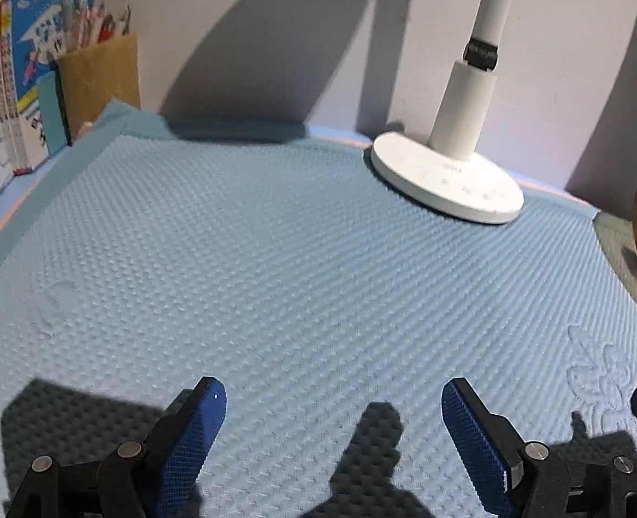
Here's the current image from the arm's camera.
Input: Estimate the camera's range to the surface at (564, 162).
1) 368 mm
2) 746 mm
Output: 1
Input: Which one is deeper in the image, the surface at (411, 392) or the surface at (135, 249)?
1) the surface at (135, 249)
2) the surface at (411, 392)
Output: 1
Input: the surface at (175, 396) or the surface at (555, 183) nearer to camera
1) the surface at (555, 183)
2) the surface at (175, 396)
Output: 2
Input: Please tell me whether the surface at (179, 480) or the surface at (55, 287) is farther from the camera.
1) the surface at (55, 287)
2) the surface at (179, 480)
Output: 1
Input: How far off is the surface at (135, 249) from the surface at (175, 396)?
1) 99 mm
2) 660 mm
3) 187 mm
4) 351 mm
Output: 1
